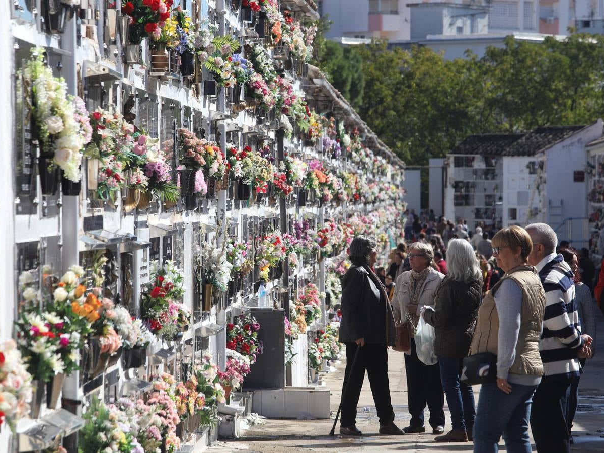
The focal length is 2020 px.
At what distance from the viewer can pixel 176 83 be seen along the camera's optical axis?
15505mm

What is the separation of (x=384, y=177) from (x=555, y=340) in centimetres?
5554

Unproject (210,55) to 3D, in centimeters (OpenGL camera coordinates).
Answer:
(-76, 142, -1682)

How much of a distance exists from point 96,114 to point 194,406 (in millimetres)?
5022

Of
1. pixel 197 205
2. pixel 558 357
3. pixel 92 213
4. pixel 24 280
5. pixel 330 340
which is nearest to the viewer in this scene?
pixel 24 280

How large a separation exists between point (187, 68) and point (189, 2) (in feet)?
4.15

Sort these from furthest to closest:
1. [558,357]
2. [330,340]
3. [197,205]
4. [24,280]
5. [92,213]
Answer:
[330,340] > [197,205] > [558,357] > [92,213] > [24,280]

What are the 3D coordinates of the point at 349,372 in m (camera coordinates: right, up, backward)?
(0.45, -1.38, -19.17)

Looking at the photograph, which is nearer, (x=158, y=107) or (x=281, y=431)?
(x=158, y=107)

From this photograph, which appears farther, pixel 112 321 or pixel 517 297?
pixel 517 297

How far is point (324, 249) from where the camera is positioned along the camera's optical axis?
32.2 m

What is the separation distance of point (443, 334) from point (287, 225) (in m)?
10.4

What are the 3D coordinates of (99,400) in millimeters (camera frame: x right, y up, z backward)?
(-1140, -984, -11412)

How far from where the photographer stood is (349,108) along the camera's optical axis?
40.5 meters

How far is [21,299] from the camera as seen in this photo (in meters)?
9.16

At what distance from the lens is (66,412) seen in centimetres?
1005

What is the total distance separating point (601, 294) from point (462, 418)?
8.49 feet

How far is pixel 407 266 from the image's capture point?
26.9 meters

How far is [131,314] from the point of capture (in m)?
12.7

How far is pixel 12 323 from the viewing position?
29.3ft

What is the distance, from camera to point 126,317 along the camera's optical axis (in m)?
10.9

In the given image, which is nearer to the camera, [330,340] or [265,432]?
[265,432]

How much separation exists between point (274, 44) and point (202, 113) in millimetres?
7219
